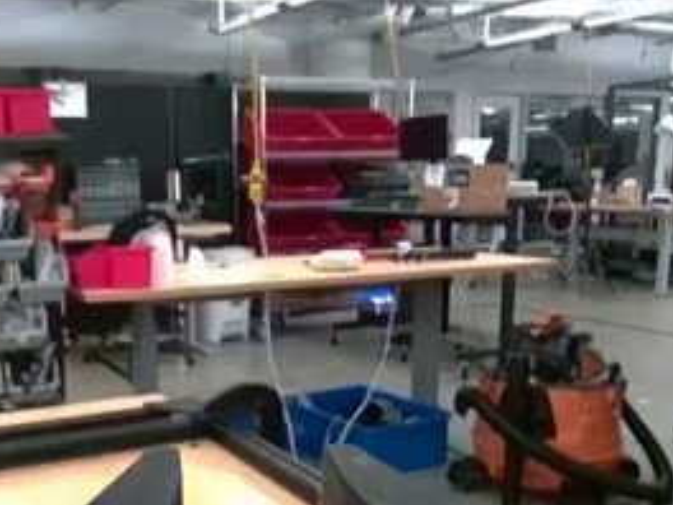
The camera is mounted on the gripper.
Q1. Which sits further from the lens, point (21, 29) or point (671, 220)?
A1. Point (671, 220).

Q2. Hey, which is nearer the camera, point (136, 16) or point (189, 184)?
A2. Point (189, 184).

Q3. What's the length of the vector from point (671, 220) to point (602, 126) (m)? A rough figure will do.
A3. About 0.7 m.

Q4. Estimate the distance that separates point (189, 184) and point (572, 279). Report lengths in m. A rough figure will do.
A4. About 2.9 m.

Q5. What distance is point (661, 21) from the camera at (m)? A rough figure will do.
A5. About 5.8 m.

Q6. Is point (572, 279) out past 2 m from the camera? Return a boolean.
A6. True

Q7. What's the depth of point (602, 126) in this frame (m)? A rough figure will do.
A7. About 5.4 m.

